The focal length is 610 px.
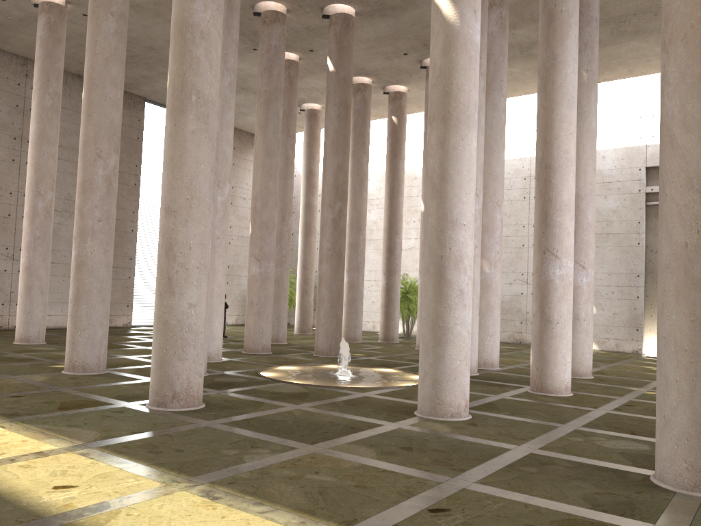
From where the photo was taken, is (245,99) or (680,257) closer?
(680,257)

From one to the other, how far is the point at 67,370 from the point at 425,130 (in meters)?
14.7

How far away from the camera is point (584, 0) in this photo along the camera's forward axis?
15653 mm

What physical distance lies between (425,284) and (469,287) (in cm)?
67

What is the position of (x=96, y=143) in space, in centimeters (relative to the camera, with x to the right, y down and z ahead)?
(-522, -246, 1248)

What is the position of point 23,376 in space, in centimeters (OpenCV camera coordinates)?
(-629, 218, 1168)

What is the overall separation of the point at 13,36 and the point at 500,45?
1697 cm

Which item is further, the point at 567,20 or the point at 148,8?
the point at 148,8

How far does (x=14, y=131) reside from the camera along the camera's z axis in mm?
23230

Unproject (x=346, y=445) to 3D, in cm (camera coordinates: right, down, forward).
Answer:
(-5, 220, 733)

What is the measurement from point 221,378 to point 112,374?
222 centimetres

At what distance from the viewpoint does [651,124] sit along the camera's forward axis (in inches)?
942

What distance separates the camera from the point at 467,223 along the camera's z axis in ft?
30.8

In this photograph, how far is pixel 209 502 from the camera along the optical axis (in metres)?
5.17

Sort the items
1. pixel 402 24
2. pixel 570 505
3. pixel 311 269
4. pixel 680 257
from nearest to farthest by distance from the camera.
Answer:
pixel 570 505, pixel 680 257, pixel 402 24, pixel 311 269

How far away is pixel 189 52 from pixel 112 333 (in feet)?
53.4

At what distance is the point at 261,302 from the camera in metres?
17.8

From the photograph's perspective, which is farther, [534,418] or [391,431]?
[534,418]

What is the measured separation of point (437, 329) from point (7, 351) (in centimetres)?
1227

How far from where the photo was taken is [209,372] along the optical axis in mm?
13256

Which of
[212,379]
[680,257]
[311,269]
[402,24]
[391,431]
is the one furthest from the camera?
[311,269]

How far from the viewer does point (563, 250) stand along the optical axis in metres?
12.2

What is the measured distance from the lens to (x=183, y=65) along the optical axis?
365 inches
